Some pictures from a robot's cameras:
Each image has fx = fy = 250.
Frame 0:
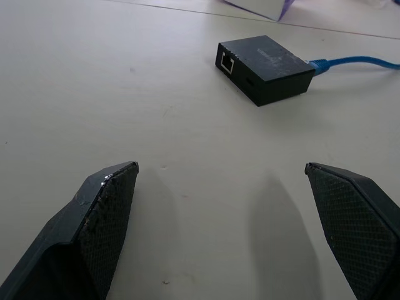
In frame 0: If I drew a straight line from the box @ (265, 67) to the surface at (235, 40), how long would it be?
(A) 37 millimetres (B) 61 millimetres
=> (A)
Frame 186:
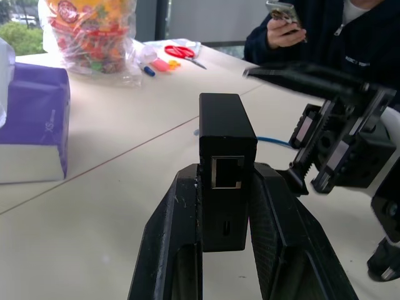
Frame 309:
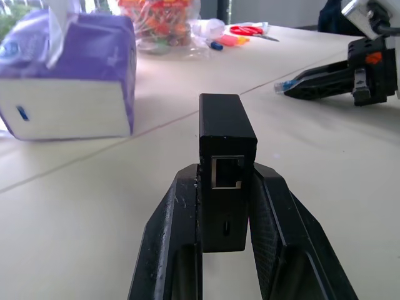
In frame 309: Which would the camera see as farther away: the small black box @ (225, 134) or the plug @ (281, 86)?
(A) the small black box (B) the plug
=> (B)
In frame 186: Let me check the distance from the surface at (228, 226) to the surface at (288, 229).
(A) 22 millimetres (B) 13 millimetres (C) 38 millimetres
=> (C)
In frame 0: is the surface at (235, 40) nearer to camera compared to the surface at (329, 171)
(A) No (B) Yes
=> (A)
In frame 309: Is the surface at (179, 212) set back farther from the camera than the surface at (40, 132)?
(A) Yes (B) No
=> (B)
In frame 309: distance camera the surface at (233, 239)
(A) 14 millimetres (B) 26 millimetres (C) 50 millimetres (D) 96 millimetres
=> (D)
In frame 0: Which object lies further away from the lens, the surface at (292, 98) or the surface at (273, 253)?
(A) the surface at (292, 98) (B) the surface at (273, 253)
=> (A)
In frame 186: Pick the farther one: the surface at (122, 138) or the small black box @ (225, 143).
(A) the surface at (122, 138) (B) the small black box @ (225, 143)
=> (A)
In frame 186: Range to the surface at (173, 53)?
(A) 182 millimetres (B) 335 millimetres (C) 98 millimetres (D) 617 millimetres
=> (D)
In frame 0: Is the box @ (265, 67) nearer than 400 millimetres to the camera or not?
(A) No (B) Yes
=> (B)
